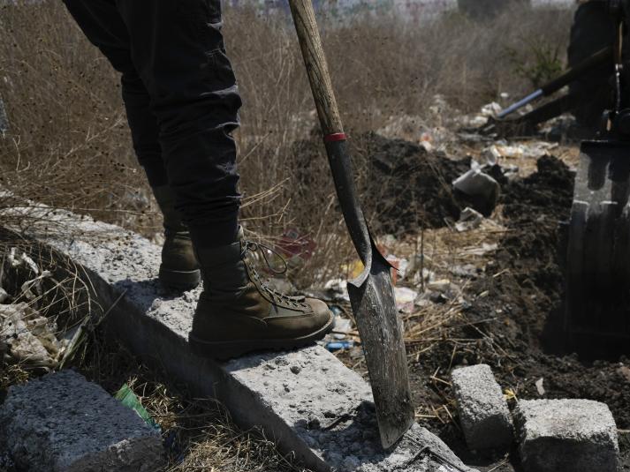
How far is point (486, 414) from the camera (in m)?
2.701
